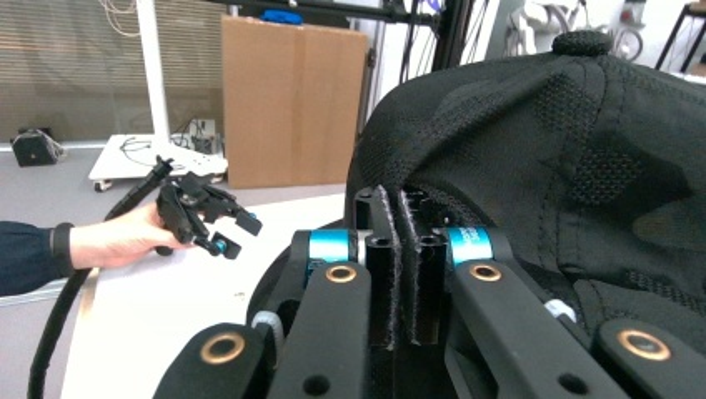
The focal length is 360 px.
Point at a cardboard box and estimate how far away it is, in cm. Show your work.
Pixel: (292, 65)
Opposite edges: (294, 27), (294, 183)
Span in the image = 183 − 27 = 156 px
Physical span ≈ 84.8 cm
Depth = focal length × physical span ÷ span in the image = 360 × 84.8 ÷ 156 = 195.7 cm
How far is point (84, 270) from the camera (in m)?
0.493
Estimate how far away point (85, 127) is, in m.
2.076
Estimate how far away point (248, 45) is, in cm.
171.5
